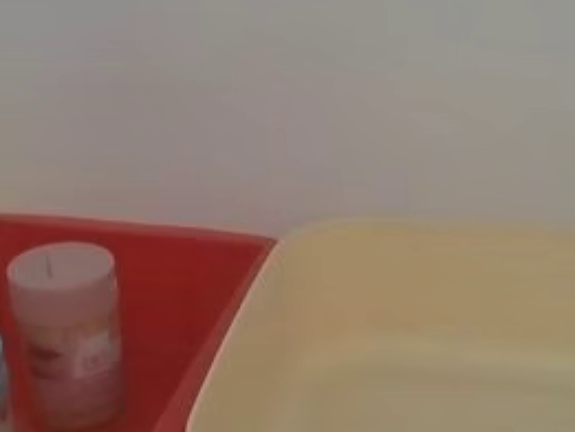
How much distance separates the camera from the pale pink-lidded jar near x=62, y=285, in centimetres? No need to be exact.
Roughly 36 centimetres.
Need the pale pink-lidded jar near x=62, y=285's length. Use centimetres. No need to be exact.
Roughly 8 centimetres.
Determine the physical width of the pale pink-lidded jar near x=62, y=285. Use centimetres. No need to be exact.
Roughly 4 centimetres.
